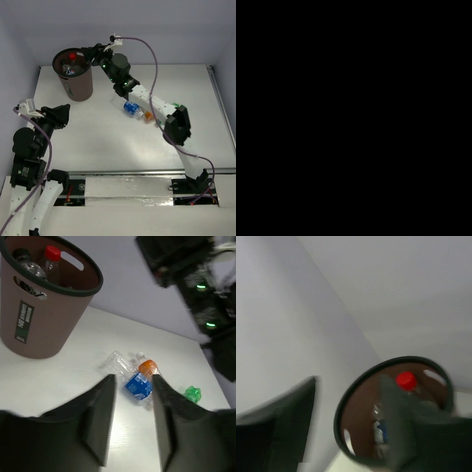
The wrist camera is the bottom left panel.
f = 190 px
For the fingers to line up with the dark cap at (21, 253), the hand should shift 23 centimeters left.
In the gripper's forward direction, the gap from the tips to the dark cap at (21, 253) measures 32 centimeters.
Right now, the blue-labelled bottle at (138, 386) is 43 centimeters from the gripper tips.
